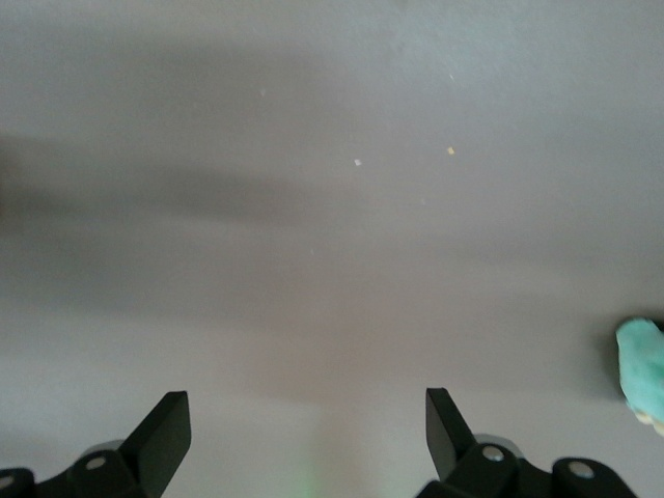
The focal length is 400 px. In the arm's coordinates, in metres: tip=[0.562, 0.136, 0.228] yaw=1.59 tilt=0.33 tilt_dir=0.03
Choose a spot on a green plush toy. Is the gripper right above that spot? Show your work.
Green plush toy: at (639, 336)
Where the gripper would land: (318, 206)
Error right in the picture ~ 0.336 m
Error up in the picture ~ -0.142 m
Picture right, in the arm's axes = (cos(yaw), sin(yaw)) = (cos(1.59), sin(1.59)) = (-0.019, 1.000)
Picture up, in the arm's axes = (-sin(yaw), cos(yaw)) = (-1.000, -0.019)
Move = error right * picture right + error up * picture up = 0.336 * (-0.019, 1.000) + (-0.142) * (-1.000, -0.019) = (0.136, 0.339) m
Goal = tip + move = (0.562, 0.136) + (0.136, 0.339) = (0.698, 0.475) m
Length of the move = sqrt(0.136**2 + 0.339**2) = 0.365 m
Lined up (within 0.02 m)? 0.365 >= 0.02, so no
